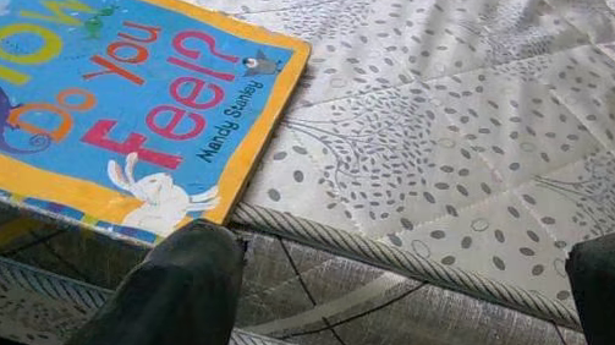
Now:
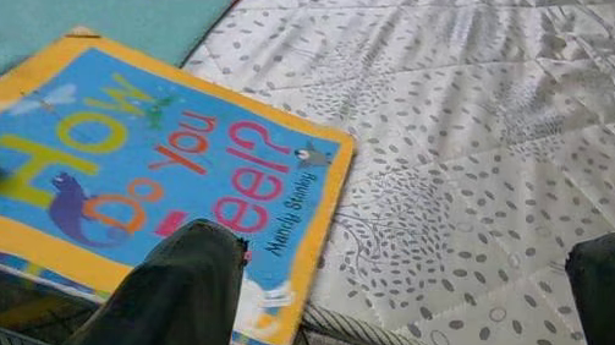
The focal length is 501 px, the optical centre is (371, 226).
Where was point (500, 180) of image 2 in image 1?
[484, 98]
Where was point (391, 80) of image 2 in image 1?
[371, 2]
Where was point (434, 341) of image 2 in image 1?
[415, 250]
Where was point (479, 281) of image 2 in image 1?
[462, 194]
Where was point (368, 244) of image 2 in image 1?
[347, 159]
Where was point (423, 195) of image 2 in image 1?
[404, 113]
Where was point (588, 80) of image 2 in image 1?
[579, 0]
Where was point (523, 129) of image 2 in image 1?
[509, 49]
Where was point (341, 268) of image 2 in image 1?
[320, 182]
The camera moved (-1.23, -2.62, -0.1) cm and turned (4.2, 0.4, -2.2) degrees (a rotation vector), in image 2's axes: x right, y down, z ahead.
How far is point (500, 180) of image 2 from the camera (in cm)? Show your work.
In image 1: (484, 98)
Lens distortion: small
Without the rotation = (484, 98) rotated by (-4.2, -0.4, 2.2) degrees = (483, 141)
Shift in y = 141 - 180 = -39 px
Pixels from centre = 141 - 226 = -85 px
Depth = (focal length × move down - pixels from centre × move ahead) / shift = (501 × (-2.62) - (-85) × (-0.1)) / (-39) = (-1312.62 - 8.5) / (-39) = -1321.12 / (-39) = 33.9 cm
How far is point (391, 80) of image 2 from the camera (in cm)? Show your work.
In image 1: (371, 2)
Lens distortion: small
Without the rotation = (371, 2) rotated by (-4.2, -0.4, 2.2) degrees = (375, 45)
Shift in y = 45 - 80 = -35 px
Pixels from centre = 45 - 226 = -181 px
Depth = (focal length × move down - pixels from centre × move ahead) / shift = (501 × (-2.62) - (-181) × (-0.1)) / (-35) = (-1312.62 - 18.1) / (-35) = -1330.72 / (-35) = 38.0 cm
